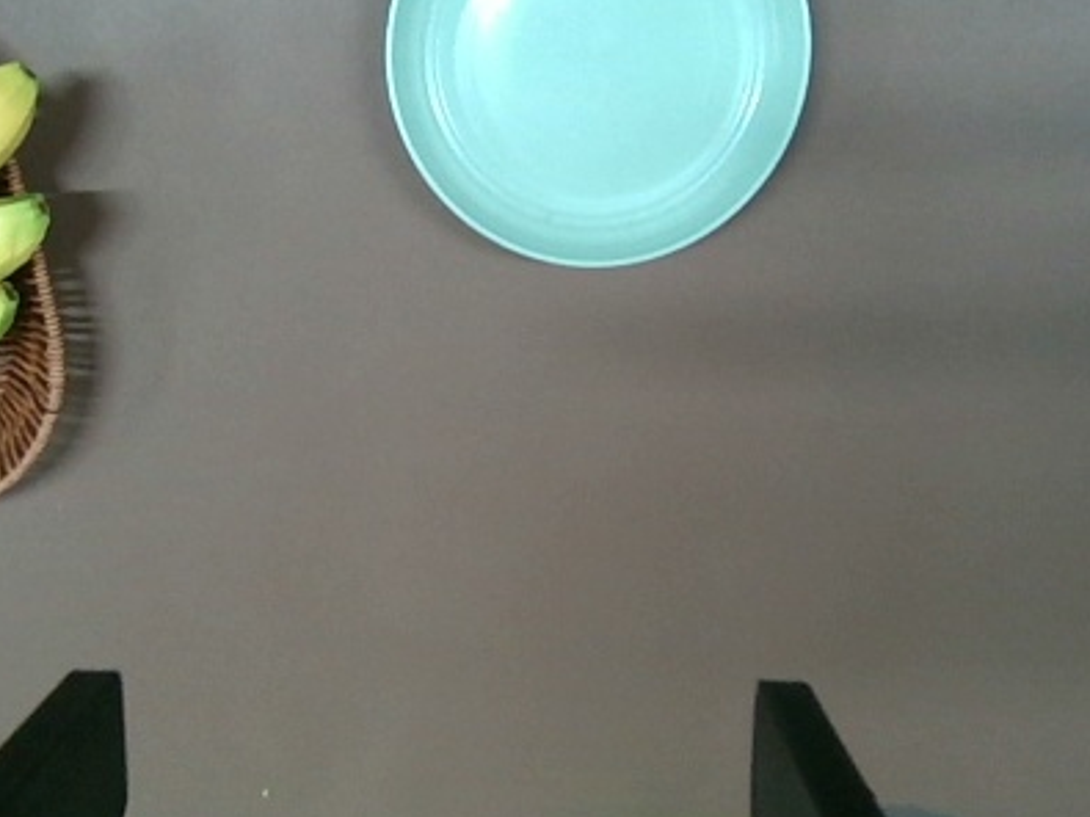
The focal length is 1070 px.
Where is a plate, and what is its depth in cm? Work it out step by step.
Position in the image: (600, 20)
Edges: (387, 49), (809, 49)
Size in the image = 809 - 387 = 422 px
True size: about 19.8 cm
Distance from the camera = focal length * true size / size in the image = 1070 * 19.8 / 422 = 50.2 cm
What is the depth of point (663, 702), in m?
0.628
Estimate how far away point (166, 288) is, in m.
0.562
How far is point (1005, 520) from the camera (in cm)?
59.0
